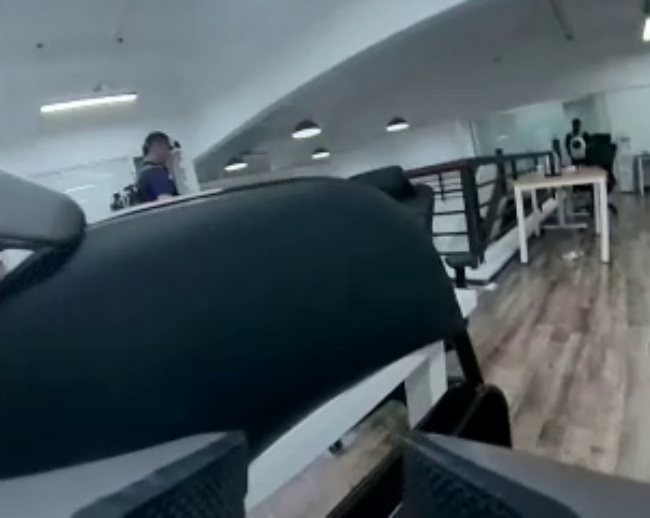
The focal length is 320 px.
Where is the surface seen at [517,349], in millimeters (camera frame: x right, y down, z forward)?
(1016, 464, 1538)

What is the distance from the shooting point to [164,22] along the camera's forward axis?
351.9 centimetres

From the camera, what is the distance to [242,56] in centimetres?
389.5

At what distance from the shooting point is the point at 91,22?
296.8cm

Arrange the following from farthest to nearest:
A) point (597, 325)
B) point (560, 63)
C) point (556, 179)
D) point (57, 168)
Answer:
1. point (560, 63)
2. point (57, 168)
3. point (556, 179)
4. point (597, 325)

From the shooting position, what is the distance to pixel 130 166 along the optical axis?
15.858 ft

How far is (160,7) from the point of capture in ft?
10.491

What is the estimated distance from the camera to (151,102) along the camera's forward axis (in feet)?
16.355

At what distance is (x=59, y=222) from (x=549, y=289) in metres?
2.697

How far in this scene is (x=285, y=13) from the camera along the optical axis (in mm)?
3188

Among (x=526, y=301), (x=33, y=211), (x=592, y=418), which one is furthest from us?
(x=526, y=301)

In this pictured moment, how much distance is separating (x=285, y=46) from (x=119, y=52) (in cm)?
259.3

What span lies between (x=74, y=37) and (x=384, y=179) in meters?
4.494

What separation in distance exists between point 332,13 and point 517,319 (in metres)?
3.138

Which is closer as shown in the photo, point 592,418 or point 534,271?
point 592,418

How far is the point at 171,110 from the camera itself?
205.66 inches

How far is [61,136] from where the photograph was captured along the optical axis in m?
4.072

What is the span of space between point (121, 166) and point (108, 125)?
0.728 meters

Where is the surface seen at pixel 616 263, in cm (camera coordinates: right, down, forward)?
(246.9, 0.4, 224.6)

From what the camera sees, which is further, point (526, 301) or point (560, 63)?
point (560, 63)

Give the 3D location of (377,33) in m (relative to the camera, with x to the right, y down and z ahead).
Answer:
(0.473, -1.993, 2.562)

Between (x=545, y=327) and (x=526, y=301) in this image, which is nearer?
(x=545, y=327)

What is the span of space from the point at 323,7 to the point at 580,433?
3.791 metres
